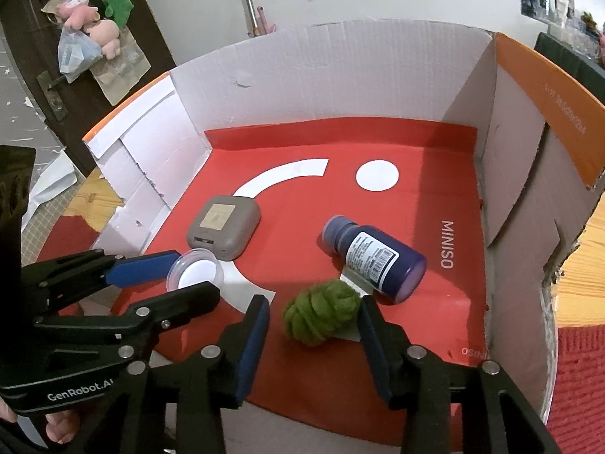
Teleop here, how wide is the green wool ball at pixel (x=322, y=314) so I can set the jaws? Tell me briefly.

Somewhere near 2.7 cm.

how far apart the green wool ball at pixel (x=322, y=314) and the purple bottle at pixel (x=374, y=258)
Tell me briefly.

Around 3.6 cm.

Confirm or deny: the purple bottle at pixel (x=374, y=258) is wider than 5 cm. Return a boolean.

false

